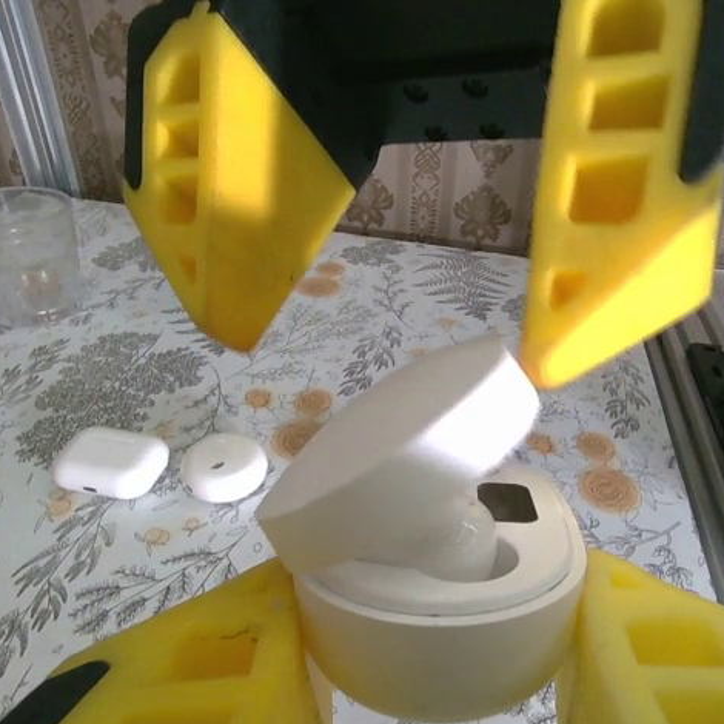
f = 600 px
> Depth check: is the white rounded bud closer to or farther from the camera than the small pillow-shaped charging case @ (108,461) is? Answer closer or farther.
closer
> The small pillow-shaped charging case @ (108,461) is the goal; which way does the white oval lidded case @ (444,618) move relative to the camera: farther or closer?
farther
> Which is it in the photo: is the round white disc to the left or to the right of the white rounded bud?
left
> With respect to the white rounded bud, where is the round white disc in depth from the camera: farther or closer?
farther
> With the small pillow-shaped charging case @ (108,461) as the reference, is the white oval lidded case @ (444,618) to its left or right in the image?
right
